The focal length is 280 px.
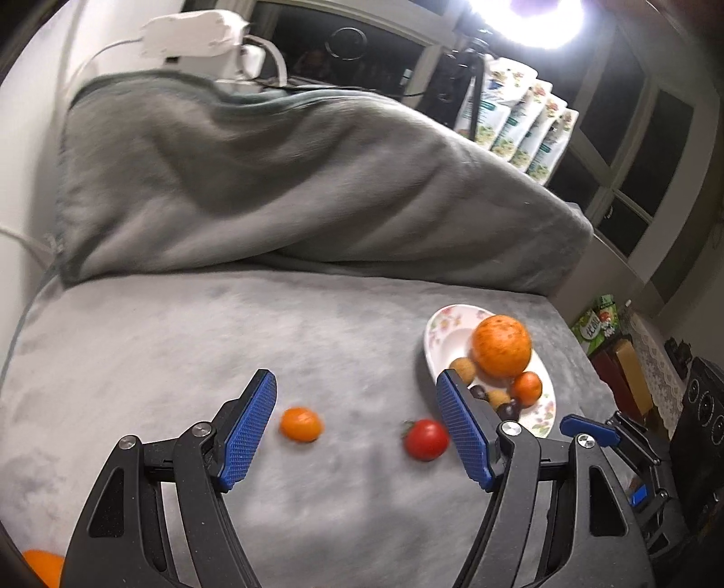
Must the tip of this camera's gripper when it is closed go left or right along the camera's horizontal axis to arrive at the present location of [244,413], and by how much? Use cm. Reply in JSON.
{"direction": "left", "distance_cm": 3.8}

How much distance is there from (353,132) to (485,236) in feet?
0.735

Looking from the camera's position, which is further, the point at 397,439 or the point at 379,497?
the point at 397,439

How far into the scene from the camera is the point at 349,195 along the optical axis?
0.253m

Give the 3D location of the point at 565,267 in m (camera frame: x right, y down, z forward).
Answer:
(0.427, -0.067, 0.448)

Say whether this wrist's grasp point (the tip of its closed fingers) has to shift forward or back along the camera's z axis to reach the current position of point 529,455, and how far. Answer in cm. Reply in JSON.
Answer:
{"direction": "back", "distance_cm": 7.2}

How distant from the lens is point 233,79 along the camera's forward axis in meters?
0.167

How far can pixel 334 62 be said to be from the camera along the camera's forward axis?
2.308ft

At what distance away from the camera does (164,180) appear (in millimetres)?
199

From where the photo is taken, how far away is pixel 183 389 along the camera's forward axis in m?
0.168

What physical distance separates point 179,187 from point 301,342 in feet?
0.625

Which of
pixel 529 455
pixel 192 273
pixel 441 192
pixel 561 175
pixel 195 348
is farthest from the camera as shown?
pixel 561 175

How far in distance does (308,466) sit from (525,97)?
68.2cm

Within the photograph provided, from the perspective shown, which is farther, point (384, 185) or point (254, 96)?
point (384, 185)

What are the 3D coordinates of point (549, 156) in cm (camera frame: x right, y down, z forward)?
(43.1, -32.3, 44.9)

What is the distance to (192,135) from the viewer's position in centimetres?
17.0

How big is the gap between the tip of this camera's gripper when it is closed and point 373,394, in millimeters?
104

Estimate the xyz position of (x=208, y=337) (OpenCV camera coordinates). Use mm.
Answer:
(-123, 30, 207)

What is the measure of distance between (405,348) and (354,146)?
8.04 inches

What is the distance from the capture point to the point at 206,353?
19.6cm

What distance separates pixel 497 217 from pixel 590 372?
33.7cm

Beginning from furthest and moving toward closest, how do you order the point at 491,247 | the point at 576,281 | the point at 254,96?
the point at 576,281, the point at 491,247, the point at 254,96

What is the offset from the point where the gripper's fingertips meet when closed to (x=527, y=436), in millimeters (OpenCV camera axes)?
(53, 7, -64)

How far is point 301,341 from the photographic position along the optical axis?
0.239 m

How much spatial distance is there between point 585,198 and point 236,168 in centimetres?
207.8

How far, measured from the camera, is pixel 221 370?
192 millimetres
